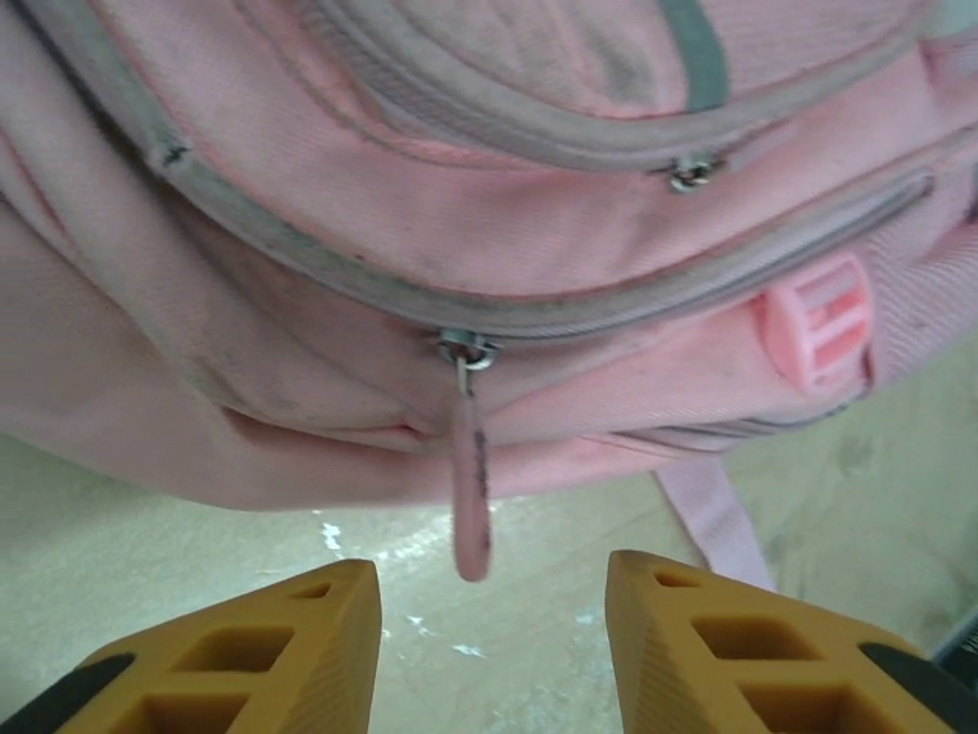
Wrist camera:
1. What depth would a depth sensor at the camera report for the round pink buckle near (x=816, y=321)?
15 cm.
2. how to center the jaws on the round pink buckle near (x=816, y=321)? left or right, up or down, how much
8 cm right, 2 cm up.
